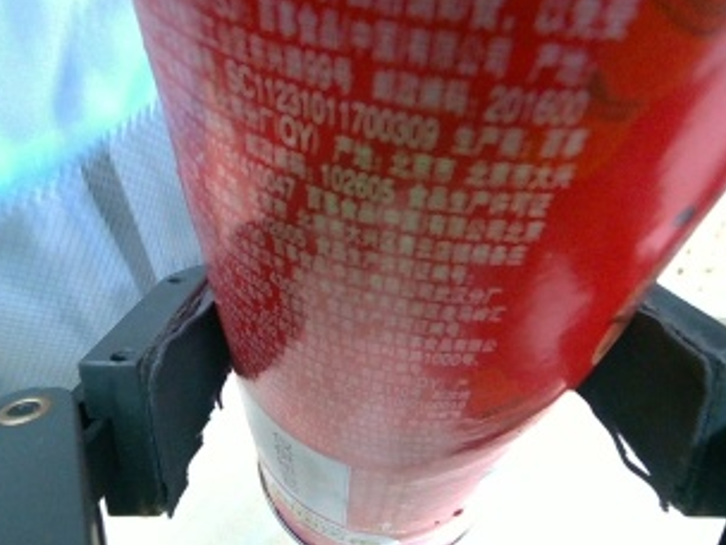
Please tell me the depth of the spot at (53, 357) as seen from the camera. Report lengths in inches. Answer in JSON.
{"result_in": 8.9}
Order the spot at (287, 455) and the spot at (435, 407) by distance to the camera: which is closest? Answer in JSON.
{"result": "spot at (435, 407)"}
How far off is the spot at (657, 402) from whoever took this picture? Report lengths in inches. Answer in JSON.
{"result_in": 3.1}
